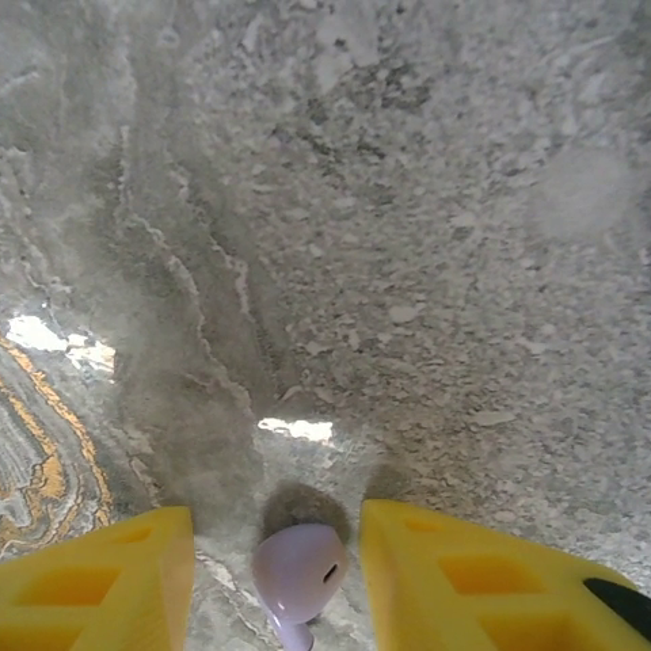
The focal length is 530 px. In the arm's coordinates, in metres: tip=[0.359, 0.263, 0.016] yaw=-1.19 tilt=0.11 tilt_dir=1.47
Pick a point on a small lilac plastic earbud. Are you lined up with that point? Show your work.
Small lilac plastic earbud: at (301, 563)
Going straight down, the gripper lands at: (277, 526)
Error right in the picture ≈ 0.004 m
Error up in the picture ≈ -0.001 m
Picture right, in the arm's axes = (cos(yaw), sin(yaw)) = (cos(-1.19), sin(-1.19)) = (0.372, -0.928)
Picture up, in the arm's axes = (-sin(yaw), cos(yaw)) = (0.928, 0.372)
Move = error right * picture right + error up * picture up = 0.004 * (0.372, -0.928) + (-0.001) * (0.928, 0.372) = (0.001, -0.004) m
Goal = tip + move = (0.359, 0.263) + (0.001, -0.004) = (0.360, 0.259) m
Length of the move = sqrt(0.001^2 + (-0.004)^2) = 0.004 m
Lined up (within 0.02 m)? 0.004 < 0.02, so yes
